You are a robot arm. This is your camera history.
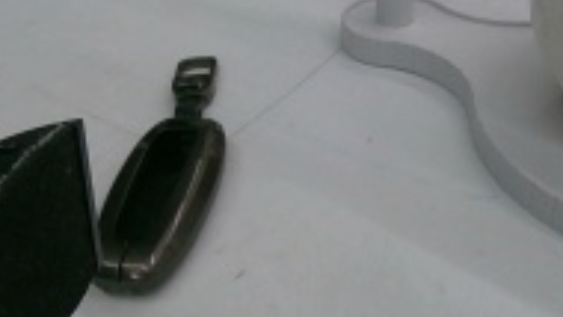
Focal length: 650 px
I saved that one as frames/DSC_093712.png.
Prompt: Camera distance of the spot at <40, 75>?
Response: 35.4 centimeters

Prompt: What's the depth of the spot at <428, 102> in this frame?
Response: 30.2 centimeters

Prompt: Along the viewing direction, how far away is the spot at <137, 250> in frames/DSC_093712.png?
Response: 22.9 centimeters

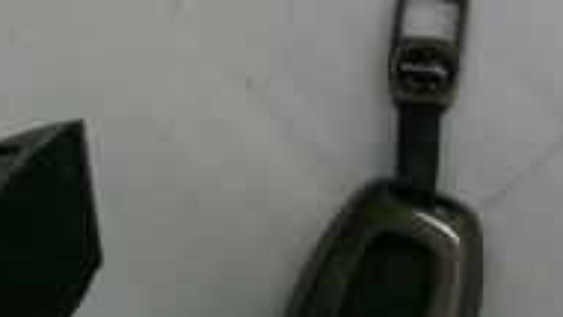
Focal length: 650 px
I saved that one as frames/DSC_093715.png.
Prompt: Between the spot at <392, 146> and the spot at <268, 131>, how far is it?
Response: 3.4 centimeters

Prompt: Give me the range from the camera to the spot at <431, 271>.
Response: 14.3 centimeters

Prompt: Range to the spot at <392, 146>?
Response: 17.1 centimeters

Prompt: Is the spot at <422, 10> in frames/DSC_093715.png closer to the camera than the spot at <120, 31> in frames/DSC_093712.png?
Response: yep

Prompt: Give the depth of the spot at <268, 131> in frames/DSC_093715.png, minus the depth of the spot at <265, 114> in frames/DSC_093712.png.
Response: -13.1 centimeters

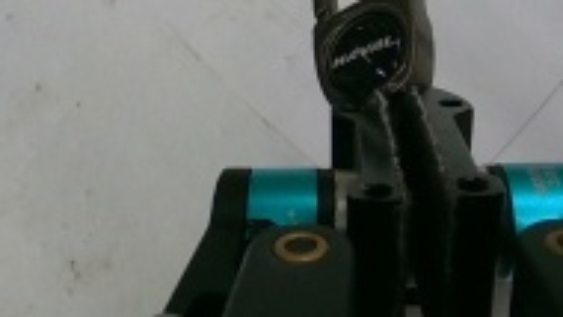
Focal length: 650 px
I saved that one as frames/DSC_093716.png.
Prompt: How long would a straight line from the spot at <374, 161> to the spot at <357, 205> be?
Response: 1.1 centimeters

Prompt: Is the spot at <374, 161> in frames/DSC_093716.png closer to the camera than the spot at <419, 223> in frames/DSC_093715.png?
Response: yep

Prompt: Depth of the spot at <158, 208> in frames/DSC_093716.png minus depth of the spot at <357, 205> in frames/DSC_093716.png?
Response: 16.1 centimeters

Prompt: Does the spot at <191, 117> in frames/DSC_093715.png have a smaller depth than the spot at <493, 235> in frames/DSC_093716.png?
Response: nope

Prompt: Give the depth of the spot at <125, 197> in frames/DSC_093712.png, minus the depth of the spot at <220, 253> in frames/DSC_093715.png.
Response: 8.2 centimeters

